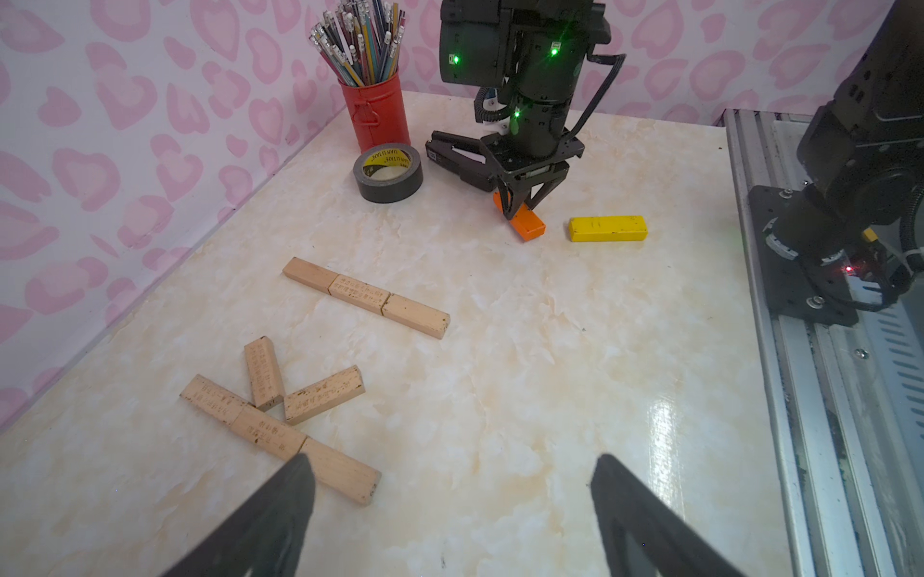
> Estimate the left/right move needed to align the gripper with the orange block at pixel (527, 223).
Right: 10 cm
> What depth would a depth sensor at the camera report for the yellow block at pixel (595, 229)?
41 cm
> How far does the arm still need to advance before the fingertips are even with the orange block at pixel (527, 223)?
34 cm
> Which way is the yellow block at pixel (595, 229) from the fingertips, left or right, and how far?
Right: 18 cm
